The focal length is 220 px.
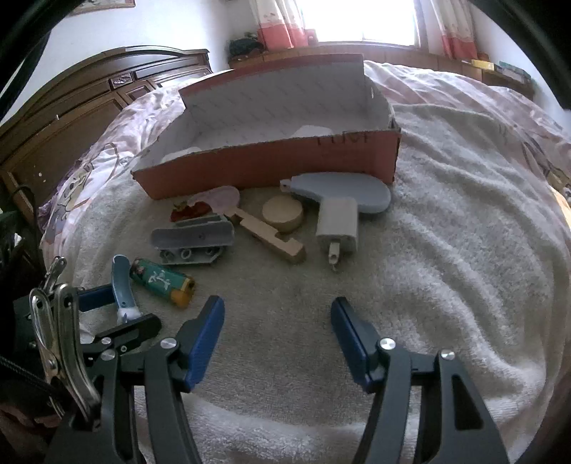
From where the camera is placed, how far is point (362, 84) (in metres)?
0.216

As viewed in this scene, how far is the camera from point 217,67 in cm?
160.7

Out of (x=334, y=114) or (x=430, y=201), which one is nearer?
(x=430, y=201)

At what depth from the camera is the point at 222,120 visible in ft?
1.006

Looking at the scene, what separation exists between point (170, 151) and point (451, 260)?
0.349 meters

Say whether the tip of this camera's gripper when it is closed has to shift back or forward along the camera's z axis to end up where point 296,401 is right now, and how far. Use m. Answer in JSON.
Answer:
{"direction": "back", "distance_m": 0.032}

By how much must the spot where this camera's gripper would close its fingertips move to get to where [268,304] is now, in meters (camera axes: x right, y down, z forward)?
(-0.006, 0.002, 0.006)

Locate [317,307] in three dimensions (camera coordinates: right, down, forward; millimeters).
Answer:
(25, 38, 127)

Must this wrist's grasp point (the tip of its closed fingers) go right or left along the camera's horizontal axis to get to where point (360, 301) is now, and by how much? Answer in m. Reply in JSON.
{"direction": "right", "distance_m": 0.050}

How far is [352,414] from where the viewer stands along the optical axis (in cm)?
8.6

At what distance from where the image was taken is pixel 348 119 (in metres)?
0.242

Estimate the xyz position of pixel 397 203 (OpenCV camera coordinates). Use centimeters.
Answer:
(9.8, -3.3, 15.5)

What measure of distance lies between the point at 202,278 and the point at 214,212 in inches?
2.63

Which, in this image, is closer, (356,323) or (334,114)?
(356,323)

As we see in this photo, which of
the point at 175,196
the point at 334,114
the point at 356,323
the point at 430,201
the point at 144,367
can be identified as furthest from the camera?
the point at 334,114

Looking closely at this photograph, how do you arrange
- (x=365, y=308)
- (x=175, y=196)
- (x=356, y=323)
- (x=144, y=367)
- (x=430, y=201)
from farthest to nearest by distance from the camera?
(x=175, y=196) → (x=430, y=201) → (x=365, y=308) → (x=356, y=323) → (x=144, y=367)

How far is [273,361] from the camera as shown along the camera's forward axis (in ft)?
0.374

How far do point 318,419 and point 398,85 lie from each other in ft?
1.654

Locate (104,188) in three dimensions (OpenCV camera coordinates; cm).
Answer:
(-30.7, -9.9, 29.3)

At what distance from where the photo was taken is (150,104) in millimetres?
562

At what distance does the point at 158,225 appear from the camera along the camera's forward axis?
8.37 inches

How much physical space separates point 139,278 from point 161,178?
11.0cm

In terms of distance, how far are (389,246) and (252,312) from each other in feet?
0.335

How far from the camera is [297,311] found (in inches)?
5.06

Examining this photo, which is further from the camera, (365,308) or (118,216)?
(118,216)

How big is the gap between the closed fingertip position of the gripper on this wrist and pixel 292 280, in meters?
0.020

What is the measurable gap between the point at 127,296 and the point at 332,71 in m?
0.341
